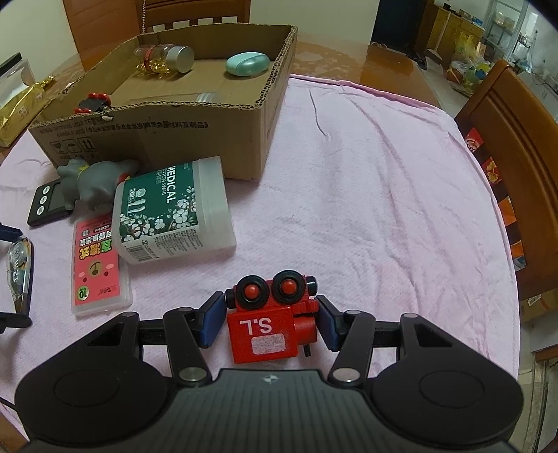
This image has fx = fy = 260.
Depth-wise, the capsule bottle at x=164, y=59 or the cardboard box at x=195, y=136: which comes first?
the cardboard box
The red toy truck at x=265, y=331 or the pink flat case at x=99, y=265: which one is nearer the camera?
the red toy truck
Distance of the cotton swab tub at x=171, y=216 from camera < 8 cm?
no
How much more depth does the teal oval case at x=247, y=64 have than the small red-wheeled toy at x=92, y=102? A rough figure will do.
about 8 cm
Pick the farther one: point x=452, y=86 or point x=112, y=177.
point x=452, y=86
depth of point x=79, y=124
A rough figure will do.
about 16 cm
